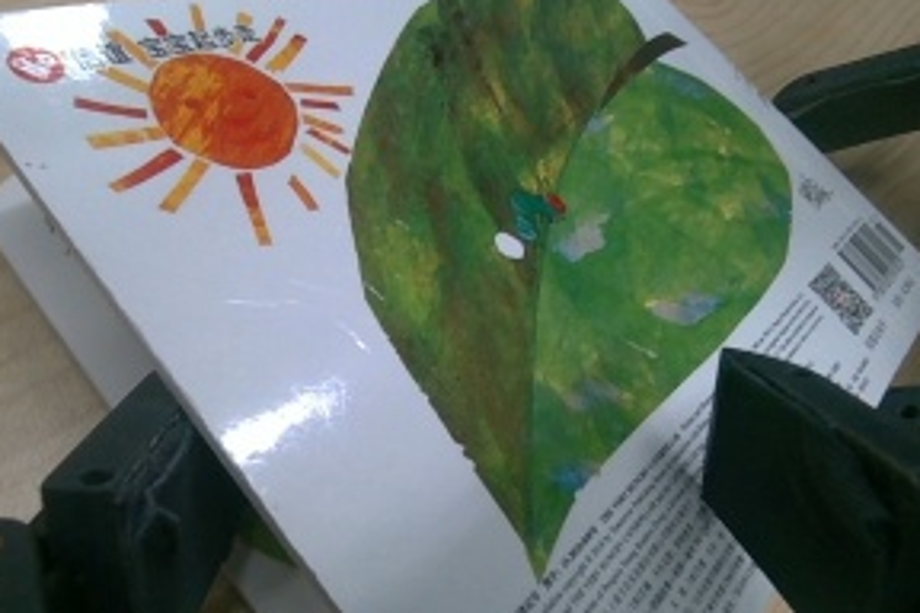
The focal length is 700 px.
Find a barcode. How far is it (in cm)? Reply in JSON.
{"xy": [870, 250], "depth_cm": 16.8}
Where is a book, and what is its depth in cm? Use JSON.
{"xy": [436, 202], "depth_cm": 10.0}
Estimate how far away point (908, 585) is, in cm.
6.4
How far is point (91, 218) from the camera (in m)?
0.08
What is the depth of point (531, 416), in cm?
9.2
